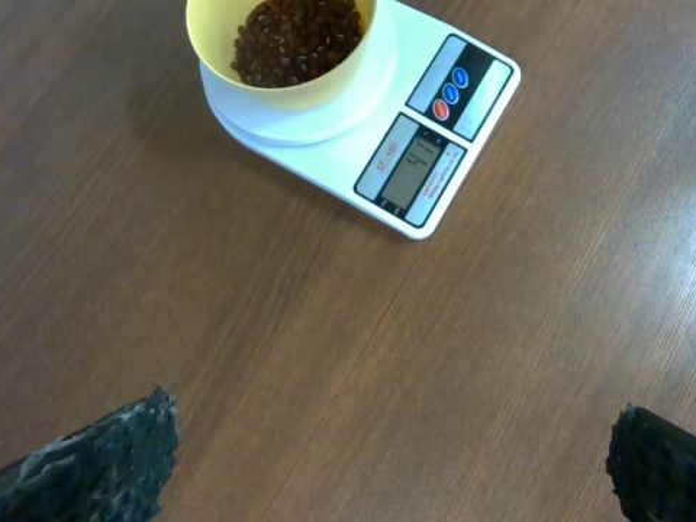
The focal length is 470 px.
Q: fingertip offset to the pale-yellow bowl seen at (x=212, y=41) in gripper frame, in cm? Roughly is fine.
12 centimeters to the left, 7 centimeters up and 27 centimeters forward, gripper frame.
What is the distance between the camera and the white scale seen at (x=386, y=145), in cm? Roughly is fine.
About 33 centimeters from the camera.
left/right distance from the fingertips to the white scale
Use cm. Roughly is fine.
Maybe 1 centimeter to the left.
